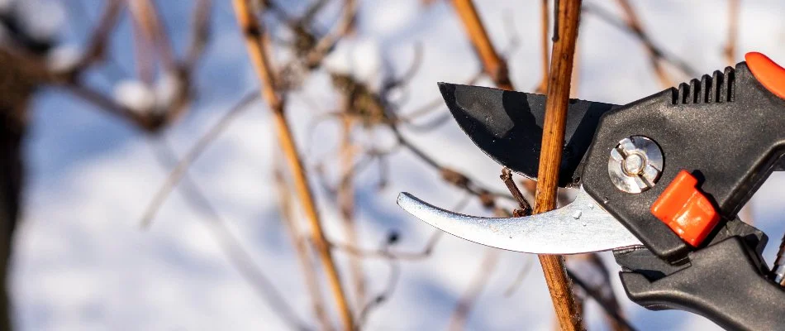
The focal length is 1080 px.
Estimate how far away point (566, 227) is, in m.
0.277
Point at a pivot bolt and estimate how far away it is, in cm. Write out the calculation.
Location: (635, 164)
Opposite edges: (619, 189), (652, 140)
Apparent size = sqrt((652 - 619)**2 + (189 - 140)**2) = 59 px
Real size ~ 1.5 cm
Distance = focal length * real size / apparent size = 1080 * 1.5 / 59 = 27.5 cm
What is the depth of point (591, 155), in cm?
28.8
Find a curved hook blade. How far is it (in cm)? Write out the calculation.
Location: (533, 229)
Opposite edges: (399, 204), (639, 241)
Apparent size = sqrt((639 - 399)**2 + (241 - 204)**2) = 243 px
Real size ~ 6.2 cm
Distance = focal length * real size / apparent size = 1080 * 6.2 / 243 = 27.6 cm
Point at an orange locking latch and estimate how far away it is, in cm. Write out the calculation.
Location: (686, 209)
Opposite edges: (670, 183), (704, 238)
Apparent size = sqrt((704 - 670)**2 + (238 - 183)**2) = 65 px
Real size ~ 1.6 cm
Distance = focal length * real size / apparent size = 1080 * 1.6 / 65 = 26.6 cm
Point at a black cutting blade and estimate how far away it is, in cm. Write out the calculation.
Location: (521, 126)
Opposite edges: (447, 106), (589, 144)
Apparent size = sqrt((589 - 447)**2 + (144 - 106)**2) = 147 px
Real size ~ 4.0 cm
Distance = focal length * real size / apparent size = 1080 * 4.0 / 147 = 29.4 cm
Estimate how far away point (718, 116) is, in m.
0.278
